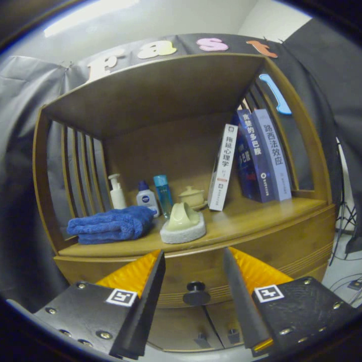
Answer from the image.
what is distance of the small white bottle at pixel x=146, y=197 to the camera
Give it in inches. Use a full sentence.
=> In this image, the depth of the small white bottle at pixel x=146, y=197 is roughly 20.1 inches.
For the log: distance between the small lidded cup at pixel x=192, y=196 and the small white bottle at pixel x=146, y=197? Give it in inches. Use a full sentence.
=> The 3D distance between the small lidded cup at pixel x=192, y=196 and the small white bottle at pixel x=146, y=197 comes to 5.9 inches.
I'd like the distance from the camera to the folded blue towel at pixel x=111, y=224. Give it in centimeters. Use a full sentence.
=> Seen from the camera, the folded blue towel at pixel x=111, y=224 lies at a depth of 28.0 centimeters.
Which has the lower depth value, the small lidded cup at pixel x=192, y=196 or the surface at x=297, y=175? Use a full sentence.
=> Of the small lidded cup at pixel x=192, y=196 and the surface at x=297, y=175, nearest the camera position is the surface at x=297, y=175.
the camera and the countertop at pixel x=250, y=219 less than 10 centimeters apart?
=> no
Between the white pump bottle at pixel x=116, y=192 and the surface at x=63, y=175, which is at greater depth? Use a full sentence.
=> When the white pump bottle at pixel x=116, y=192 and the surface at x=63, y=175 are compared by camera distance, the farther is the white pump bottle at pixel x=116, y=192.
